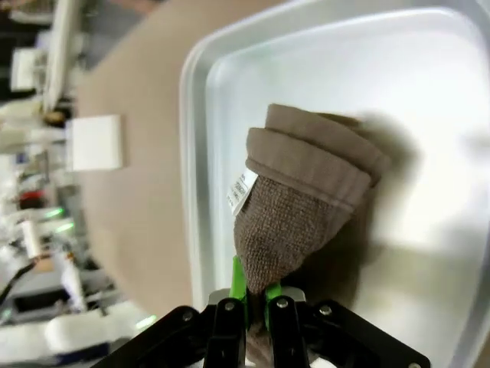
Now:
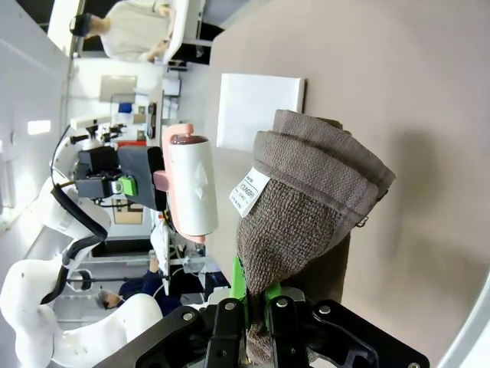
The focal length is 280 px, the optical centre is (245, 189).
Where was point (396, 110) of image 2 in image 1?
[156, 124]
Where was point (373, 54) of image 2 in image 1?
[148, 93]
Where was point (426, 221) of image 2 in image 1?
[175, 184]
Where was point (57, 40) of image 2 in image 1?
out of view
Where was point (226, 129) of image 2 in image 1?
[79, 158]
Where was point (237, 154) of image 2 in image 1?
[99, 178]
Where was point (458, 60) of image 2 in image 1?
[178, 85]
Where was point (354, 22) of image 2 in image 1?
[141, 73]
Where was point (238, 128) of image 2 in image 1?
[86, 156]
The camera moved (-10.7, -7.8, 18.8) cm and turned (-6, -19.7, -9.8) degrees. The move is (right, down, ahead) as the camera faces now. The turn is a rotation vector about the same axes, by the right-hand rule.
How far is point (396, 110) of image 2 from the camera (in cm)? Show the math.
Same point in image 1: (156, 124)
Lens distortion: too large to triangulate
Depth ≈ 22.0 cm
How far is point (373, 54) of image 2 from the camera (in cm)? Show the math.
Same point in image 1: (148, 93)
Lens distortion: too large to triangulate
Depth ≈ 23.8 cm
